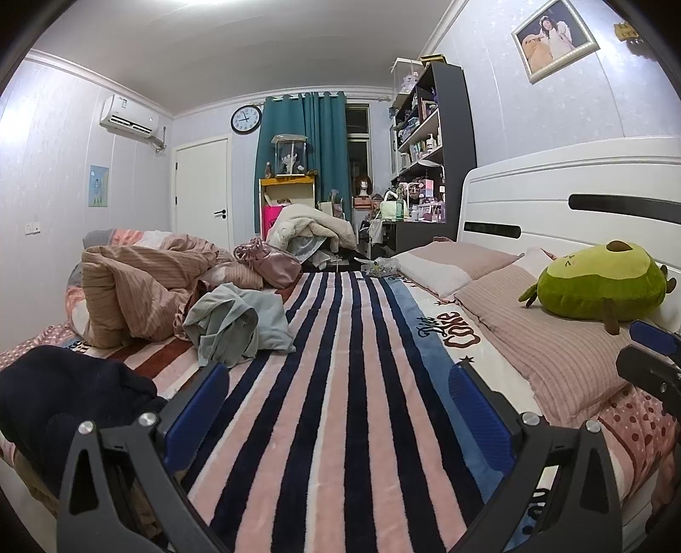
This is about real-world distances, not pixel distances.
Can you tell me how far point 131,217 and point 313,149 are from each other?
2.27 metres

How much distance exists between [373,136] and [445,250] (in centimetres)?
231.8

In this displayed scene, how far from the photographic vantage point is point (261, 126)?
8.716ft

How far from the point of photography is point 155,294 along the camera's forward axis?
0.58m

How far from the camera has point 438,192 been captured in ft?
6.74

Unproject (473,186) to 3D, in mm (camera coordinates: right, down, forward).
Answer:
(780, -585, 1293)

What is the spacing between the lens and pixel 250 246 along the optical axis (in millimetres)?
1053

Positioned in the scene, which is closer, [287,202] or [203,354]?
[203,354]

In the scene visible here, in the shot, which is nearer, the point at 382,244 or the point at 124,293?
the point at 124,293

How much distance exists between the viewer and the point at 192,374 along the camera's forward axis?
1.473 ft

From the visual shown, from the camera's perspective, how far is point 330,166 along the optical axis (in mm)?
2782

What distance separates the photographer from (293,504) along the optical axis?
0.21m

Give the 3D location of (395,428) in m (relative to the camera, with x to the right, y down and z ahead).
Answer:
(0.081, 0.205, 0.332)

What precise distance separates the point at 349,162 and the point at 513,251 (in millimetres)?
2497

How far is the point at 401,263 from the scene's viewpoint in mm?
1296

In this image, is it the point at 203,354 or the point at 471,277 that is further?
the point at 471,277

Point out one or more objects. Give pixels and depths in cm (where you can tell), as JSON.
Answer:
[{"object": "striped fleece blanket", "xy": [349, 383], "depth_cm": 45.7}, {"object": "green avocado plush toy", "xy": [600, 285]}, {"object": "white headboard", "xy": [553, 204], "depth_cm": 67.7}, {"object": "bunched pink ribbed duvet", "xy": [136, 294], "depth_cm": 49.6}, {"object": "crumpled pale grey-green garment", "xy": [236, 323], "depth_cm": 52.6}]

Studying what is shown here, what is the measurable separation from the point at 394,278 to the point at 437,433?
0.97 meters
